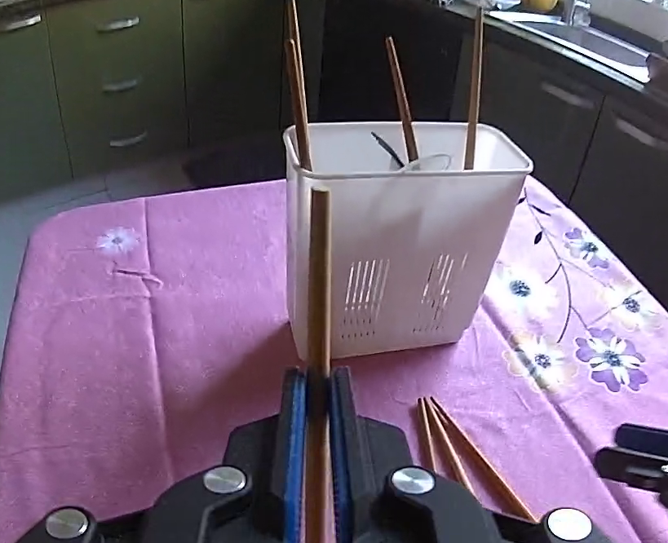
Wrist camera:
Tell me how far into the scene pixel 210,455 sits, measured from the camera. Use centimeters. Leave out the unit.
29.6

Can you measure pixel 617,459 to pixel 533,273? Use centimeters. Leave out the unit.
25.7

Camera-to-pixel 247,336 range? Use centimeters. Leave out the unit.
37.6

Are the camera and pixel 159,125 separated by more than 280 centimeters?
No.

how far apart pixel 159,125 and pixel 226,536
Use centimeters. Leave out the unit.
189.2

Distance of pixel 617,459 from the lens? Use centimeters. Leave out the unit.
22.8

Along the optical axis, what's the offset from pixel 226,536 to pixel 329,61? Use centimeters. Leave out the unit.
153.5

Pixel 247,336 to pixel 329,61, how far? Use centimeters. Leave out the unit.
144.7

